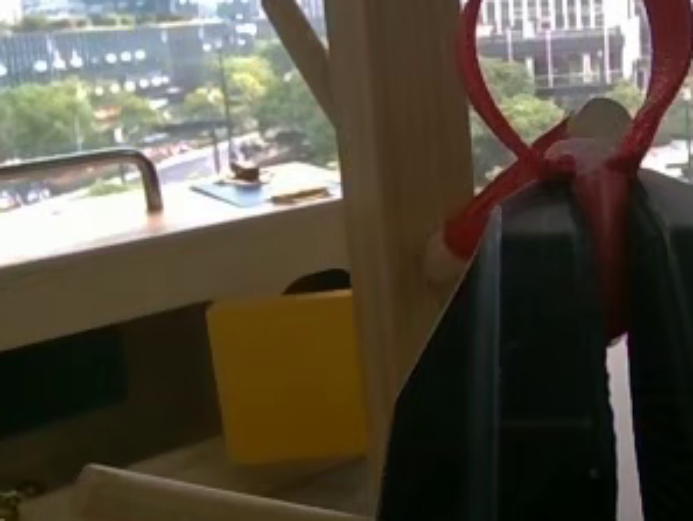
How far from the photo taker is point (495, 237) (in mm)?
83

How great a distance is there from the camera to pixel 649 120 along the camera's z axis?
0.090 m

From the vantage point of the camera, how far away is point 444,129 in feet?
0.598

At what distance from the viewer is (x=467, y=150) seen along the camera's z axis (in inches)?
7.30

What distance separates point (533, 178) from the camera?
0.299 ft

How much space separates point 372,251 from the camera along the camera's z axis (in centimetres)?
18.8

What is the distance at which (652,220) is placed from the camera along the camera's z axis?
7.7 cm
